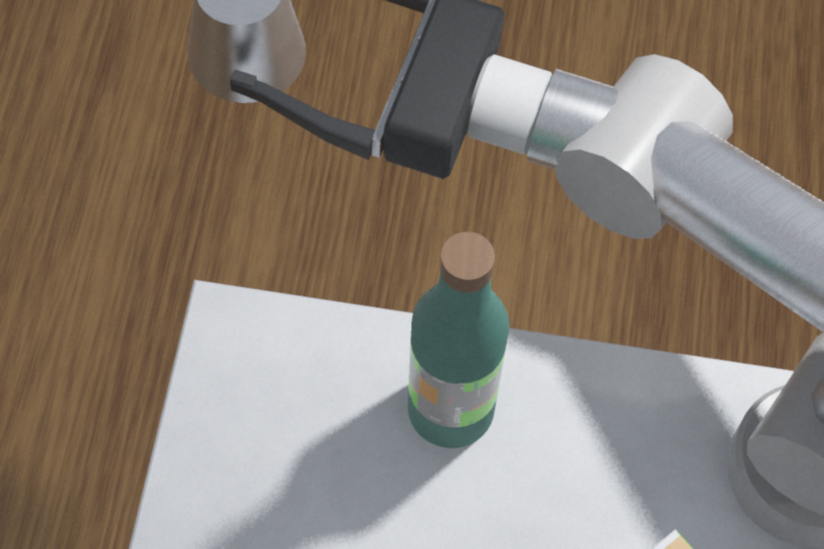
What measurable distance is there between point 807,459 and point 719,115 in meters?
0.227

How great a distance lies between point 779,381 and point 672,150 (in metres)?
0.216

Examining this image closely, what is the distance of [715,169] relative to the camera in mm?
993

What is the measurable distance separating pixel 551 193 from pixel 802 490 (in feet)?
3.983

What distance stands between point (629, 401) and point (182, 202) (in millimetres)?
1175

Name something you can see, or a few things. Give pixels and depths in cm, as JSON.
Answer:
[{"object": "cup", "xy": [245, 44], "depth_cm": 107.1}]

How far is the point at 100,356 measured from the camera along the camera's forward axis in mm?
2096

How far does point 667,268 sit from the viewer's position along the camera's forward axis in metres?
2.167

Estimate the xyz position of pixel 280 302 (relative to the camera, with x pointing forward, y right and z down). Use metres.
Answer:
(1.158, -0.093, 0.020)

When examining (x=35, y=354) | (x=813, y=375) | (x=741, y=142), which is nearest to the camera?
(x=813, y=375)

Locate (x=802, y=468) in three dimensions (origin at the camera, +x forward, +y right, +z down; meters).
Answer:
(1.002, 0.239, 0.119)

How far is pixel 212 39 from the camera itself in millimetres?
1074

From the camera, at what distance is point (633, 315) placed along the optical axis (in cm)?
213.6

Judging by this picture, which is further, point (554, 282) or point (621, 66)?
point (621, 66)

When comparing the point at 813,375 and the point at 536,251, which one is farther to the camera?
the point at 536,251

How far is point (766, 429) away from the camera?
39.47 inches

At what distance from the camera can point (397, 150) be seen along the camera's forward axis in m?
1.063

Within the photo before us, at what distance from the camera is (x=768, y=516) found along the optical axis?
1.066m
